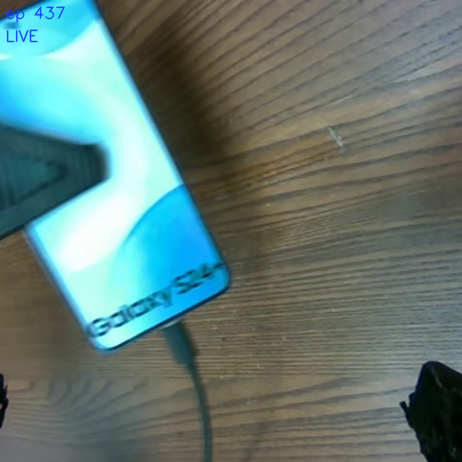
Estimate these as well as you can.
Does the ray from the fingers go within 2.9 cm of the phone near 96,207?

no

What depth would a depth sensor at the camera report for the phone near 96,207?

19.4 cm

